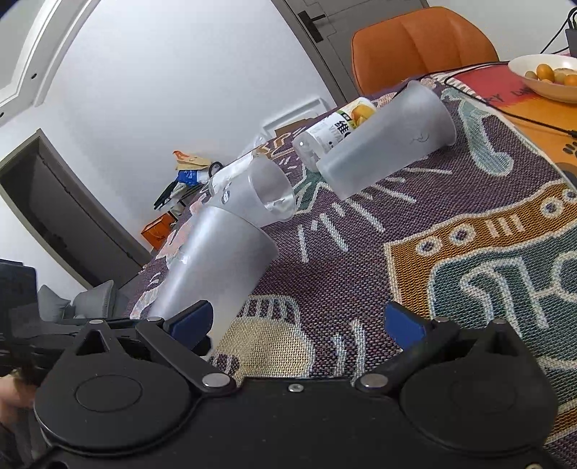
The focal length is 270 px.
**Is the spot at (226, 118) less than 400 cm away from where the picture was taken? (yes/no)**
yes

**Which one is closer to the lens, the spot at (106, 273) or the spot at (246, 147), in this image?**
the spot at (246, 147)

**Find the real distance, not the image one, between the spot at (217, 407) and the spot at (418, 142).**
28.2 cm

